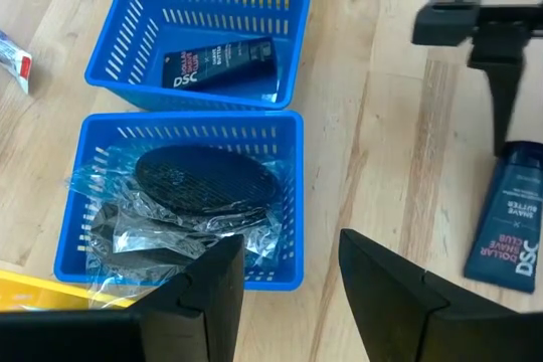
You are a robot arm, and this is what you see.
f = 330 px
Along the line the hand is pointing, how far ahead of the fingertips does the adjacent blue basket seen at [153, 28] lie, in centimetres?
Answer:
23.1 centimetres along the approach axis.
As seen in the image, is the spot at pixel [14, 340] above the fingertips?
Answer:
No.
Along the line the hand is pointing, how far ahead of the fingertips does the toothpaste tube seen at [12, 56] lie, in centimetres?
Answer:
21.4 centimetres along the approach axis.
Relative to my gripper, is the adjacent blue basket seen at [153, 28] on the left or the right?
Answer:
Left for the adjacent blue basket seen at [153, 28].
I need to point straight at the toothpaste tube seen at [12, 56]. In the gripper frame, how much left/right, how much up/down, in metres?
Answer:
It's 0.234 metres to the left and 0.065 metres up.
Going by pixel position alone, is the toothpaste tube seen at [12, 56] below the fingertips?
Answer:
No.
